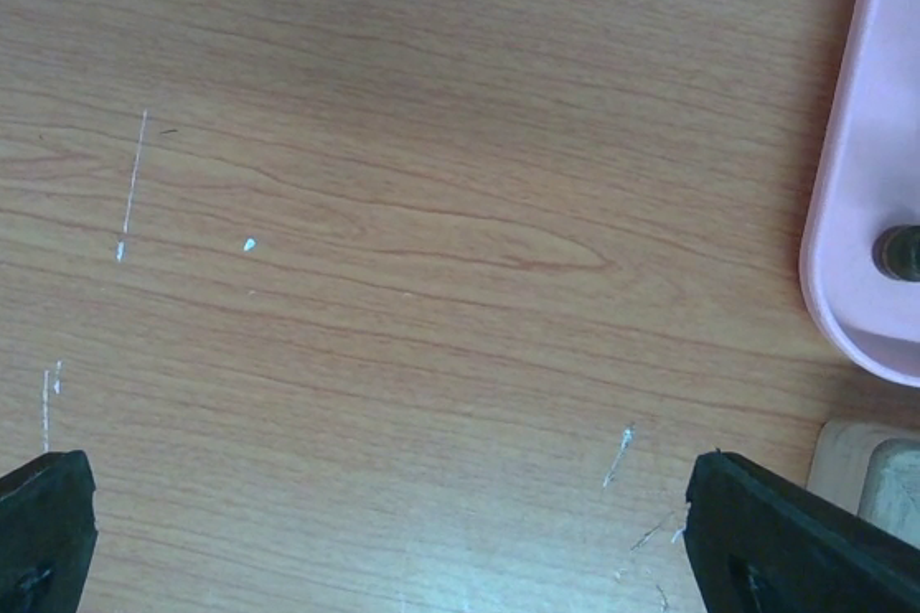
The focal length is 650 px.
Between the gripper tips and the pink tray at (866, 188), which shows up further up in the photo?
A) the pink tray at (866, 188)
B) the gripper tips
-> A) the pink tray at (866, 188)
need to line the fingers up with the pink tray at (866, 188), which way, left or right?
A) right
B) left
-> A) right
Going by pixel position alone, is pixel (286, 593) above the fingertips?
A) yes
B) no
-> B) no
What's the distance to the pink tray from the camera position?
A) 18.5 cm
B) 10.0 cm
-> A) 18.5 cm
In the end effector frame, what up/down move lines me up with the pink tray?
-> 1.3 cm up
